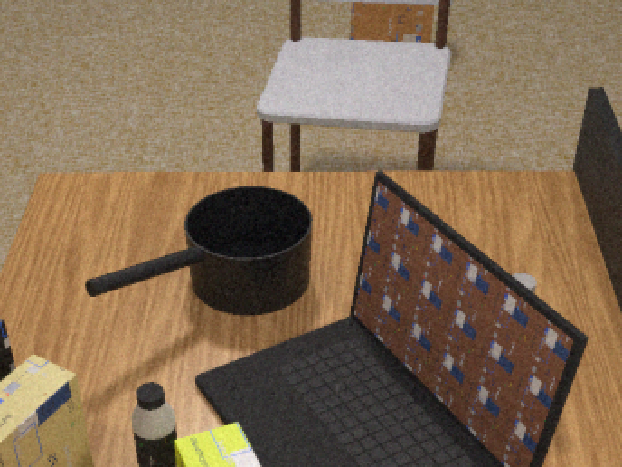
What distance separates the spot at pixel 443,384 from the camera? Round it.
Approximately 1.2 meters.
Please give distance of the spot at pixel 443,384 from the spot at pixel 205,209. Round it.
Approximately 0.4 meters.
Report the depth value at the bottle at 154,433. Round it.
Approximately 1.1 meters.
